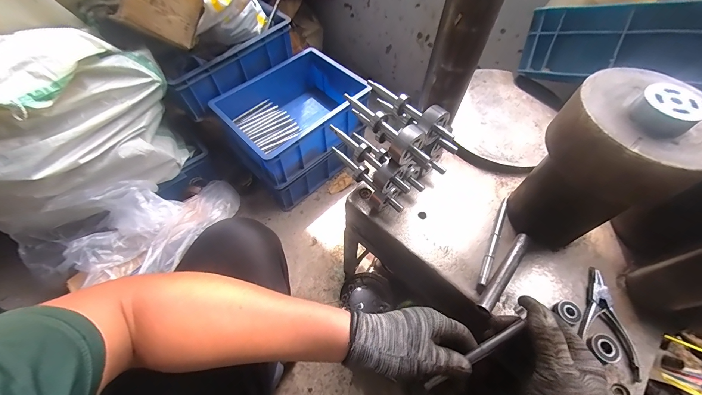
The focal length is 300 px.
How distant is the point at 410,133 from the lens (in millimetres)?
375

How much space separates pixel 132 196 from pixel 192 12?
0.480 metres

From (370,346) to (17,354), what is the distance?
0.913 feet

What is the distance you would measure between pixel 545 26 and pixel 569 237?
40.8 cm

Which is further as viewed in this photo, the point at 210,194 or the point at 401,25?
the point at 401,25

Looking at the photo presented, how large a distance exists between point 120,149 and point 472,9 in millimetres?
799

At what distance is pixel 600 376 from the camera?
0.267 metres

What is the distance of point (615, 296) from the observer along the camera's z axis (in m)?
0.421

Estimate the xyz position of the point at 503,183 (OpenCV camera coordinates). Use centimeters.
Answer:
(26.8, -2.5, 52.0)

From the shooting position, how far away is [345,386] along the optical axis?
2.397ft

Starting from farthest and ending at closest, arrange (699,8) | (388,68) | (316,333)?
(388,68) → (699,8) → (316,333)

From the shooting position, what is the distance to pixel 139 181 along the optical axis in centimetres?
80.6

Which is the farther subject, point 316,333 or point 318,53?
point 318,53

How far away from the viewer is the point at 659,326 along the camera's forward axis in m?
0.404

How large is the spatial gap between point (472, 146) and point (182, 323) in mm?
509

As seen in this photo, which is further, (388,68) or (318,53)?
(388,68)

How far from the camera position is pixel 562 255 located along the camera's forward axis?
1.494ft

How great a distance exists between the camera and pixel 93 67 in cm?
62.9

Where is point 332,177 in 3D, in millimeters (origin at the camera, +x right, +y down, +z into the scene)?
(-65, -69, 1038)

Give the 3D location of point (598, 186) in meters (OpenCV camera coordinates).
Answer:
(0.272, -0.012, 0.325)

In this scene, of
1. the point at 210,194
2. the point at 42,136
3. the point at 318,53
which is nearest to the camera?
the point at 42,136

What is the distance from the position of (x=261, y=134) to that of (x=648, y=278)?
0.907m

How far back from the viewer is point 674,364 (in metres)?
0.441
